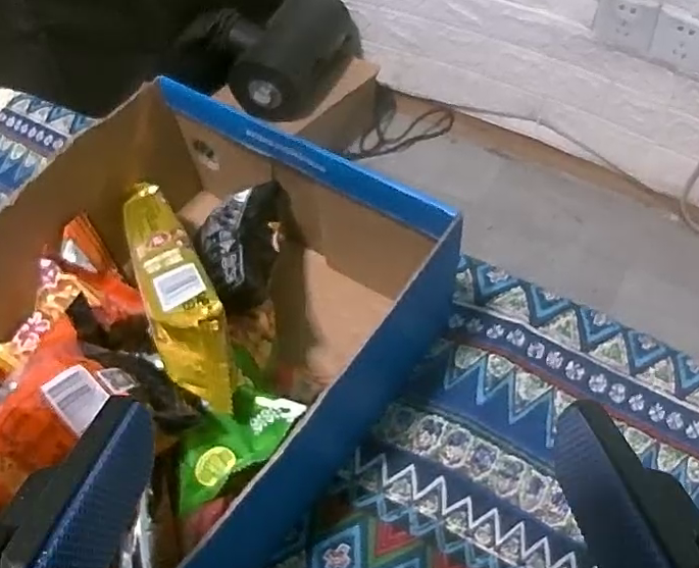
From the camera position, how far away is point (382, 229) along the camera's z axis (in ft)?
1.154

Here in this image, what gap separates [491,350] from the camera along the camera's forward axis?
0.374 metres

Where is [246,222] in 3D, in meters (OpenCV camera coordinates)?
(-0.059, -0.035, 0.356)

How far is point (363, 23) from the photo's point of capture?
98.9 centimetres

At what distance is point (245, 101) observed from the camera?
0.914 meters

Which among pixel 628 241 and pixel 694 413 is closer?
pixel 694 413

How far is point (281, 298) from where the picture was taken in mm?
417

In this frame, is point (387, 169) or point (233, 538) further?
point (387, 169)

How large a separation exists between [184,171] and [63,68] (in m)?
0.396

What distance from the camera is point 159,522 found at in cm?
29.4

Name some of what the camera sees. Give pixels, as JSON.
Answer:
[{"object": "desk", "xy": [587, 566]}]

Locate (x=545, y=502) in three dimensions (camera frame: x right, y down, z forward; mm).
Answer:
(110, 125, 331)

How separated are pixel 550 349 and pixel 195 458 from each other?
0.222m

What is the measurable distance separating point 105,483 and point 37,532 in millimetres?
19

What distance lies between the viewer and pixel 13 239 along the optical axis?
35.0 cm

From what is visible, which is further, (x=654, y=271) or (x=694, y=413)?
(x=654, y=271)

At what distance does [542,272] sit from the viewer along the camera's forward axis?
88.3cm

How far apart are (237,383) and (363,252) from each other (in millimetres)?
145
